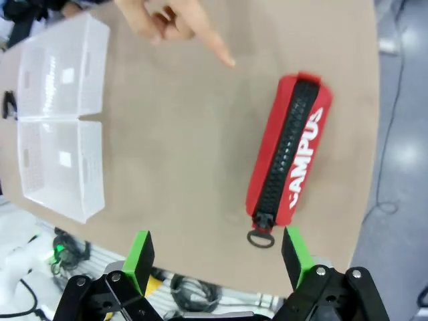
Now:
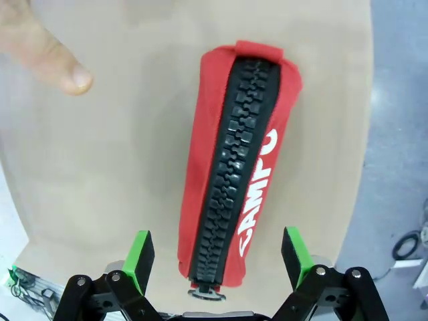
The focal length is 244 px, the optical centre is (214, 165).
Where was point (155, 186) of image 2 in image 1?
[235, 162]
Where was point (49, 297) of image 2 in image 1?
hidden
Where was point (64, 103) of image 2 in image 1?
[179, 99]
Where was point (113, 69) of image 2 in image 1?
[219, 82]
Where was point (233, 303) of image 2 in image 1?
[272, 275]
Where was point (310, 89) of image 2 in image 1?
[339, 106]
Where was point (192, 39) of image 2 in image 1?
[271, 71]
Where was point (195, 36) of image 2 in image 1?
[273, 70]
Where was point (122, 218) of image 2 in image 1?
[203, 186]
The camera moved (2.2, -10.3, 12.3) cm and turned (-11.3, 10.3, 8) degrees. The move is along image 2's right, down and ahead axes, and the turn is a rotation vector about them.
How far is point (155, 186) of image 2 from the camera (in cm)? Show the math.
Match in image 1: (235, 162)
Lens distortion: small
Without the rotation = (235, 162) rotated by (11.3, -10.3, -8) degrees = (187, 113)
Disparity in y = 113 - 186 = -73 px
Pixels from centre = 113 - 165 = -52 px
Depth = (focal length · move down - pixels from centre · move ahead) / disparity = (244 · (-10.3) - (-52) · 12.3) / (-73) = (-2513.2 - (-639.6)) / (-73) = -1873.6 / (-73) = 25.7 cm
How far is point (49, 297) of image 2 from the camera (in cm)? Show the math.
Match in image 1: hidden, so can't triangulate
Depth ≈ 62.8 cm
